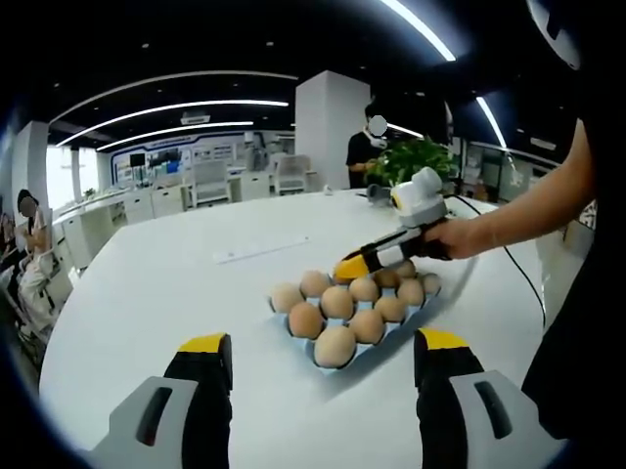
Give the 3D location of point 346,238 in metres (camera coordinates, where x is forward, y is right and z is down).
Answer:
(0.548, 0.072, 0.003)

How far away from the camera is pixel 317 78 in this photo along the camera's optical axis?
9.168ft

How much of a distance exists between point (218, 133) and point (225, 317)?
6.972 m

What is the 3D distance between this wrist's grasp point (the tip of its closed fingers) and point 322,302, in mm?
123

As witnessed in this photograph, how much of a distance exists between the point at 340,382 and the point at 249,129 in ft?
22.934

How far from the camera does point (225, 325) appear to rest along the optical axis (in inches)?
9.81

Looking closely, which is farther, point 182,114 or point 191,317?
point 182,114

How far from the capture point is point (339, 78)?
108.47 inches

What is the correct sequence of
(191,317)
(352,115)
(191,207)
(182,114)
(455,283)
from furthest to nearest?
(182,114)
(352,115)
(191,207)
(455,283)
(191,317)

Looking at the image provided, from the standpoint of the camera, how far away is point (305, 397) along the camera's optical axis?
0.533 feet

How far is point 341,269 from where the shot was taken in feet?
0.933

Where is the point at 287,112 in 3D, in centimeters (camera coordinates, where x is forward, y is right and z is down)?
(543.5, -98.0, -379.1)

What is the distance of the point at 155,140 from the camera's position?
4.313 metres

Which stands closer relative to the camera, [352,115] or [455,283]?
[455,283]

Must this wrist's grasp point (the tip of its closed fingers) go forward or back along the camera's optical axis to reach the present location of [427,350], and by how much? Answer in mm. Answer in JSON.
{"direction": "back", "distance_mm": 44}

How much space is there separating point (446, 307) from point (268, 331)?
10.89 inches

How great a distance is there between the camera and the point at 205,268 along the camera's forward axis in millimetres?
390

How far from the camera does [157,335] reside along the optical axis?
0.204 m

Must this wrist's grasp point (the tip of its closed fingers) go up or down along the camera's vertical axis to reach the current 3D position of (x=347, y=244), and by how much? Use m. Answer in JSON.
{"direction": "up", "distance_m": 0.033}

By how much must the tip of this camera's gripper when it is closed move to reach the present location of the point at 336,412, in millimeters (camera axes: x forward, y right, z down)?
(21, 19, 117)

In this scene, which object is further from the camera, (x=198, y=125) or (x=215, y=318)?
(x=198, y=125)

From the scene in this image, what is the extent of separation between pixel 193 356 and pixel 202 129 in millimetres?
7093

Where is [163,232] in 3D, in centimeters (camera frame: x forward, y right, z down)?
(58.7, -55.2, -2.1)

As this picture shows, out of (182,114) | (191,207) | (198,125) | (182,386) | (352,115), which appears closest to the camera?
(182,386)

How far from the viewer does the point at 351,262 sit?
0.920ft

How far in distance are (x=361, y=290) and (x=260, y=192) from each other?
8.410 ft

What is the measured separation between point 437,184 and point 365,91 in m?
3.923
